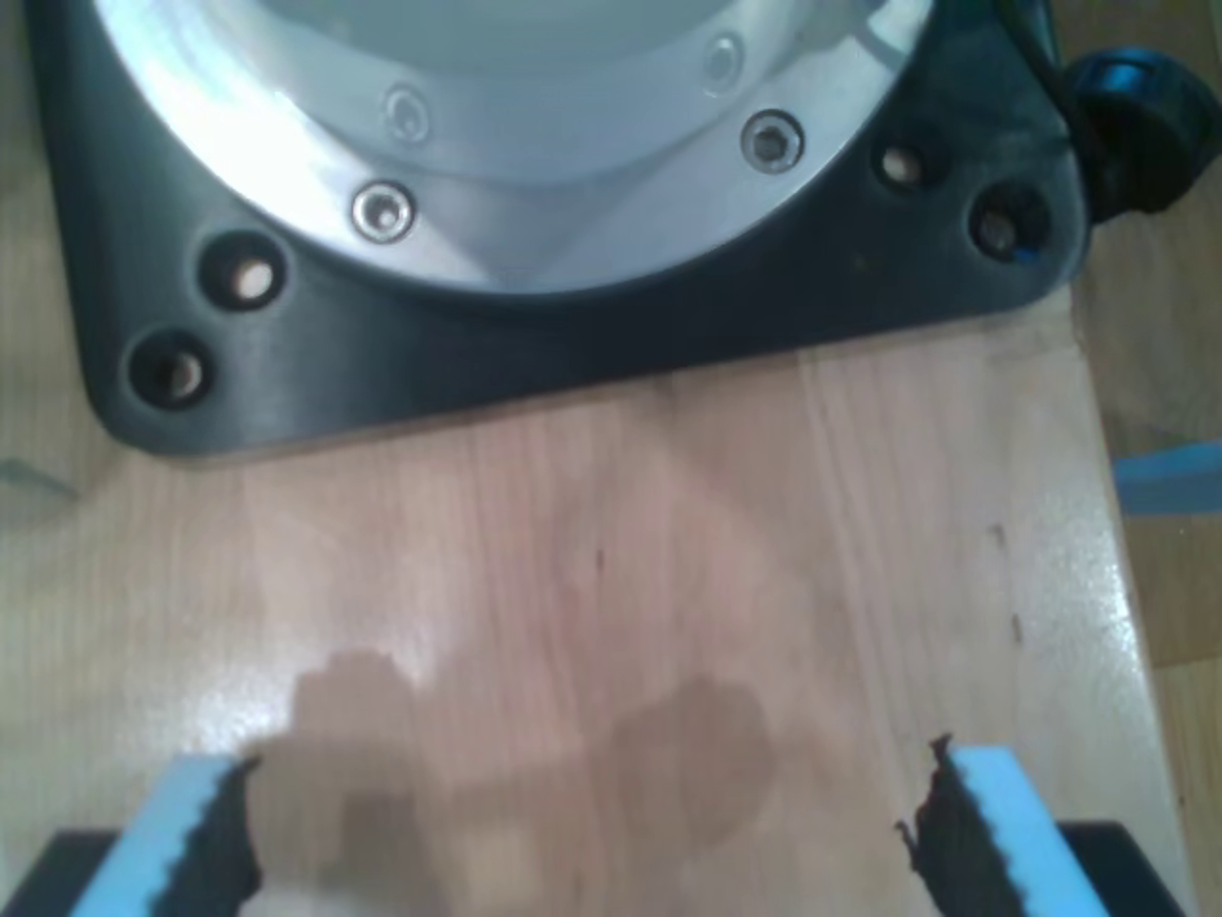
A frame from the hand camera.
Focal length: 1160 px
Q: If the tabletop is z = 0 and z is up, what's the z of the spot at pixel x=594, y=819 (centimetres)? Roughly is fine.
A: 0 centimetres.
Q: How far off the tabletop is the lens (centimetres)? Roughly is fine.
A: 17 centimetres.
